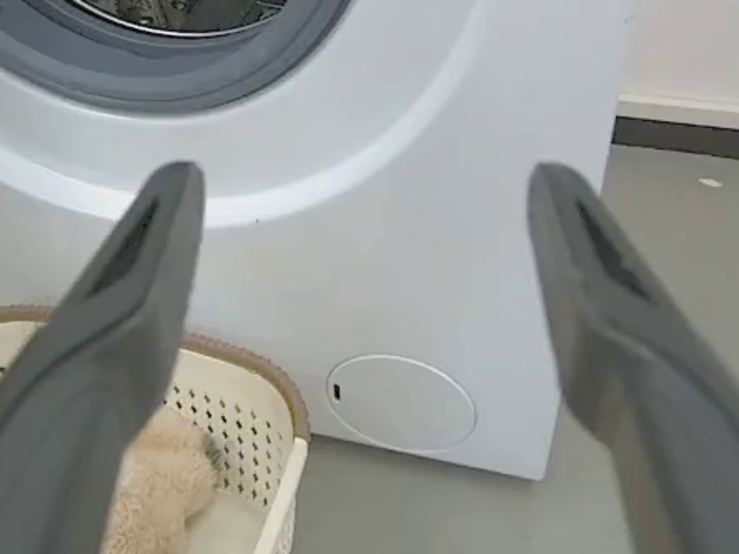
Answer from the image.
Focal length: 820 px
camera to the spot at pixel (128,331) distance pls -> I'd estimate 8.5cm.
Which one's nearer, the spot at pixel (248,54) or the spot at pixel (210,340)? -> The spot at pixel (248,54) is in front.
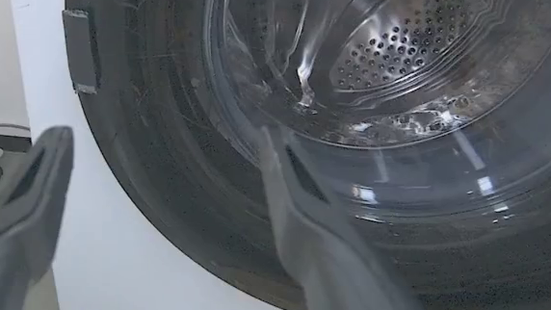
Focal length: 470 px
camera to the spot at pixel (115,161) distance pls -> I'd estimate 36.6cm.
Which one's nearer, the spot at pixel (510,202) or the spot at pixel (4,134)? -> The spot at pixel (510,202) is in front.
